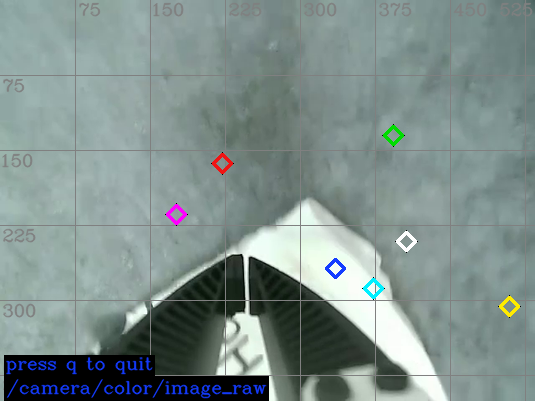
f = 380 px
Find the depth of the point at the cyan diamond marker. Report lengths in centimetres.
roughly 18.9 centimetres

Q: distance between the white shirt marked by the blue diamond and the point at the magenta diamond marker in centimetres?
roughly 9.6 centimetres

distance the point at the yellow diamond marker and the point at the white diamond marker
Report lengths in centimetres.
roughly 6.3 centimetres

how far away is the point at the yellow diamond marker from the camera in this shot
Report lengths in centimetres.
roughly 20.2 centimetres

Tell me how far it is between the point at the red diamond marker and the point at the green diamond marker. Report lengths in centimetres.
roughly 9.8 centimetres

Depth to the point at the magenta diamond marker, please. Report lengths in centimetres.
roughly 21.9 centimetres

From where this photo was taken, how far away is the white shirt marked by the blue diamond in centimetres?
roughly 19.0 centimetres

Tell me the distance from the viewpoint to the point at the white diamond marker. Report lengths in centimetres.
roughly 20.7 centimetres

